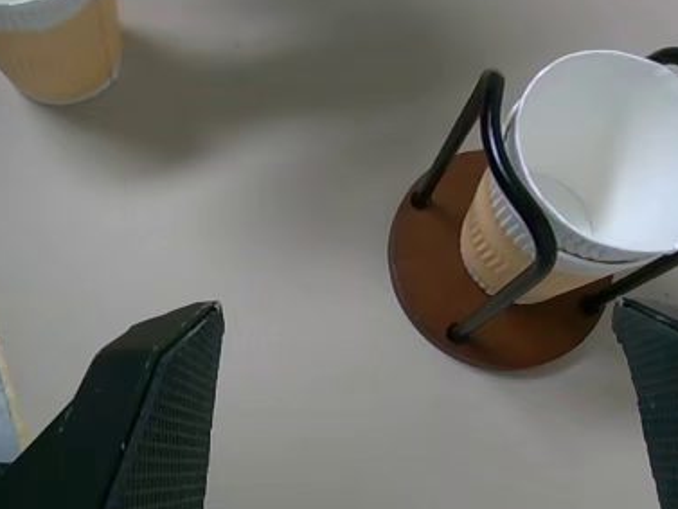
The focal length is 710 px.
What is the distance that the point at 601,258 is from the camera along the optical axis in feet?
0.755

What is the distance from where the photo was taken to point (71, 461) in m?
0.065

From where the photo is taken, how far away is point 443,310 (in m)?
0.318

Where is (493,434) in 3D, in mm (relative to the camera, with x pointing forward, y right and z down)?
(313, 68, 79)

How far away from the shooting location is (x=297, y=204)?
0.333m

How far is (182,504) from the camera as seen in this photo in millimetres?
81

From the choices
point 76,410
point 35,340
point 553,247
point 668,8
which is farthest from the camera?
point 668,8

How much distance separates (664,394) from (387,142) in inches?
10.54

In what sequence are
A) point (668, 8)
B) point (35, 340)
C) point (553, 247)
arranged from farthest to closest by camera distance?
point (668, 8) → point (35, 340) → point (553, 247)

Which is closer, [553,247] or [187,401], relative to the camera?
[187,401]

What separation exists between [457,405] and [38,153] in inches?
8.73

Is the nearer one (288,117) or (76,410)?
(76,410)

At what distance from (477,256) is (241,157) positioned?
120 mm

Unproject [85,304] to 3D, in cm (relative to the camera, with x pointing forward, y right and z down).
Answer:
(30.9, -11.0, 2.2)

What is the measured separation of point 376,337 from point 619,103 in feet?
0.460

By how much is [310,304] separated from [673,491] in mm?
239

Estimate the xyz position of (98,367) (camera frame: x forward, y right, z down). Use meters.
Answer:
(0.077, -0.026, 0.012)

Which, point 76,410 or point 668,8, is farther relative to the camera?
point 668,8

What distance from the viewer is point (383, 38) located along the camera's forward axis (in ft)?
1.196

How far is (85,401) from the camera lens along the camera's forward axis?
72 mm

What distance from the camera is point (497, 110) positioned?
8.71 inches

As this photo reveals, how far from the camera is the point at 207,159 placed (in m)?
0.334

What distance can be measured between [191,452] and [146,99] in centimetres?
28.0
